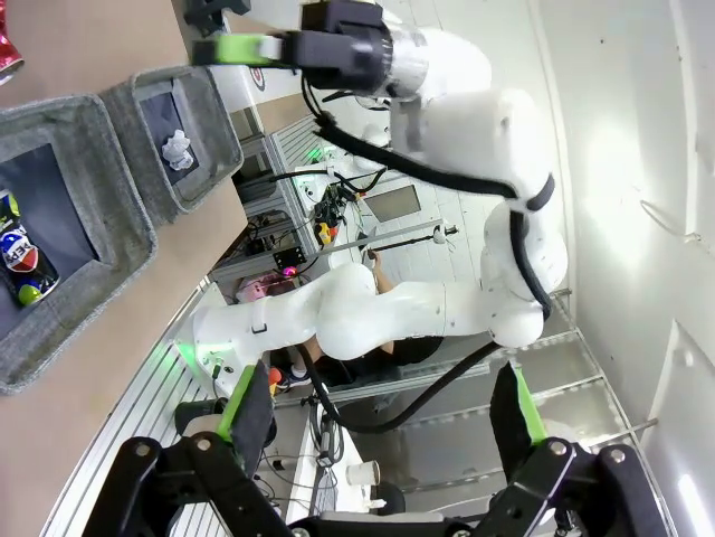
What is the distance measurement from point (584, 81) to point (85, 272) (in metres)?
3.026

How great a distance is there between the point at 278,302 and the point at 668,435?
2858mm

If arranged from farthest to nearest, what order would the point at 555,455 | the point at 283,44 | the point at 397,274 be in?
the point at 397,274
the point at 283,44
the point at 555,455

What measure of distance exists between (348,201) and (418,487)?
223.1cm

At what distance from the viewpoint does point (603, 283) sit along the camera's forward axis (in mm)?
2890

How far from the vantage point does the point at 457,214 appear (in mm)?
3427

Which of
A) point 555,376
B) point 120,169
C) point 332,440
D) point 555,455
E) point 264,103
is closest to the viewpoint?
point 555,455

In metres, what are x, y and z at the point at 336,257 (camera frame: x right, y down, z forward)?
(-0.132, -0.087, 2.151)

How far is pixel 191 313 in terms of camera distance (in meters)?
0.842

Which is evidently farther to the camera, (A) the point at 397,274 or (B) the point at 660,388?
(A) the point at 397,274

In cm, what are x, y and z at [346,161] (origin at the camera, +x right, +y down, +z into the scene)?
(-6.9, -52.0, 182.9)

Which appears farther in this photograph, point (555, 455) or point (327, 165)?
point (327, 165)

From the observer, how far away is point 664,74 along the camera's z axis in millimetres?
1474

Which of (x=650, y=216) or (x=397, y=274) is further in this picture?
(x=397, y=274)

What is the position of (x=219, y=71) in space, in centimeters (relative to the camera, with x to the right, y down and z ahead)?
(-57.1, -81.5, 142.3)

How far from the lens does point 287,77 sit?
213.3 cm

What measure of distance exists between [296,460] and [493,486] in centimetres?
238.5

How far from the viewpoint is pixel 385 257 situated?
3.729m

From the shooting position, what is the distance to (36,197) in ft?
1.137

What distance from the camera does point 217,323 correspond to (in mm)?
831

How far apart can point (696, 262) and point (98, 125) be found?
2413mm

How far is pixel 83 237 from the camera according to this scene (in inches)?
16.39

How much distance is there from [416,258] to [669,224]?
2.278 metres
